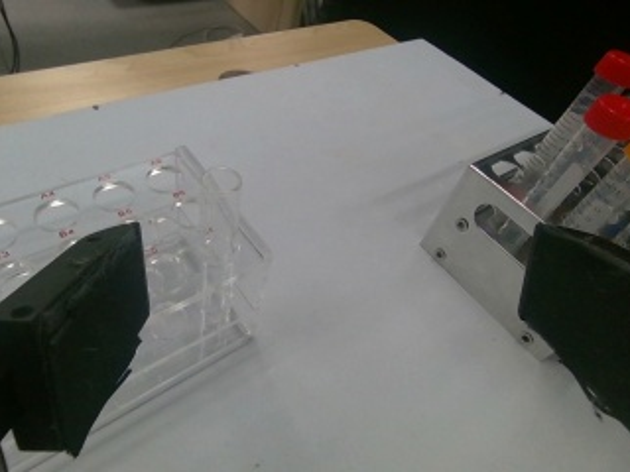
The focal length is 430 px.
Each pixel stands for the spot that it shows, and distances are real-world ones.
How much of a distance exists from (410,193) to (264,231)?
12.4 centimetres

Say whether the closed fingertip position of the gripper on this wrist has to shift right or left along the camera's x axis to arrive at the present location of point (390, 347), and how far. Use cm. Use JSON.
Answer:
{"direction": "right", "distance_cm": 3.9}

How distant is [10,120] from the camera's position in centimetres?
32.5

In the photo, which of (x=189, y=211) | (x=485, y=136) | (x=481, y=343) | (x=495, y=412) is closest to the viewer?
(x=189, y=211)

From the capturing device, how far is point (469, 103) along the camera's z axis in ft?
1.482

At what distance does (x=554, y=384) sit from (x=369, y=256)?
0.129m

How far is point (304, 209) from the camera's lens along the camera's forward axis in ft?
0.988

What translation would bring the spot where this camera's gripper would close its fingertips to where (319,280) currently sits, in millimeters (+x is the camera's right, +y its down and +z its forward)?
(0, 25, 152)

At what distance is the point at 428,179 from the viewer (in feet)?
1.156

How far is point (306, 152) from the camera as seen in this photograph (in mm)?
344

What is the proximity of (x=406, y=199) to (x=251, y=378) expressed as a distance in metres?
0.184

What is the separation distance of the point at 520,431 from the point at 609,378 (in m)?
0.179

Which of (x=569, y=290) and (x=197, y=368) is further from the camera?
(x=197, y=368)

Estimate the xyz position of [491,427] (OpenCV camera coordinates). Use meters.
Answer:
(0.091, 0.100, 0.227)

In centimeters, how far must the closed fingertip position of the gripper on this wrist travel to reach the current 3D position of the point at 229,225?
7.9

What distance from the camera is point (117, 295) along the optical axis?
7.7 centimetres

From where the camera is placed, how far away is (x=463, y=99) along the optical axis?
45.6 cm

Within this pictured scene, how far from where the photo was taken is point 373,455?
204mm

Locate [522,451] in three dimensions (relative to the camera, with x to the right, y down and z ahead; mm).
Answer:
(105, 110, 222)

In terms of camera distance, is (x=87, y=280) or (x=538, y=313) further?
(x=538, y=313)

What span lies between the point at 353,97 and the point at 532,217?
0.233 meters

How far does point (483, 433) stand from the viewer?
0.734ft

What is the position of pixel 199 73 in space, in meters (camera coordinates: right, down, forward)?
(-0.117, -0.164, 0.424)

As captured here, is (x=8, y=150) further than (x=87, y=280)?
Yes

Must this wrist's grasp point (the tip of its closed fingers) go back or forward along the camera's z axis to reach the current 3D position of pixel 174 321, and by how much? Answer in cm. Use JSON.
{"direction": "forward", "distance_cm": 6.2}

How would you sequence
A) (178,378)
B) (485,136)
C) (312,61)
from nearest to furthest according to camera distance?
(178,378)
(485,136)
(312,61)

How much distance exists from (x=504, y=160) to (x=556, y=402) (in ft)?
0.460
